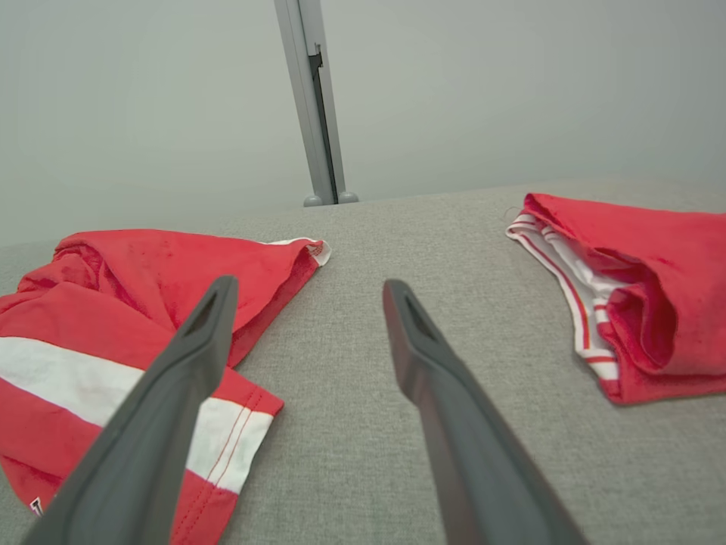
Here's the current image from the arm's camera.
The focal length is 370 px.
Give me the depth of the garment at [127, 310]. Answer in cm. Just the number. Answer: 22.9
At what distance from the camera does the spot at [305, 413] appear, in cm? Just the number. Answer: 21.2
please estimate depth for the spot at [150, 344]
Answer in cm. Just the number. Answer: 21.1
